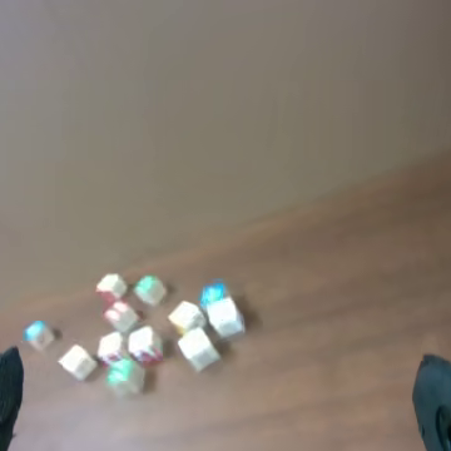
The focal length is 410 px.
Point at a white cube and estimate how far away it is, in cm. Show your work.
Pixel: (199, 351)
Edge pixels: (187, 332), (208, 365)
Size in the image = √((208 - 187)² + (365 - 332)²) = 39 px
Real size ≈ 4.4 cm
Depth = focal length · real size / size in the image = 410 · 4.4 / 39 = 46.3 cm
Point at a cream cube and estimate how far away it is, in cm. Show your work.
Pixel: (143, 338)
Edge pixels: (145, 326), (145, 363)
Size in the image = 363 - 326 = 37 px
Real size ≈ 4.5 cm
Depth = focal length · real size / size in the image = 410 · 4.5 / 37 = 49.9 cm
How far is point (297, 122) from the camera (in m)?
0.571
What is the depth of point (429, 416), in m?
0.089
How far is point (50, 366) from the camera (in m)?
0.598
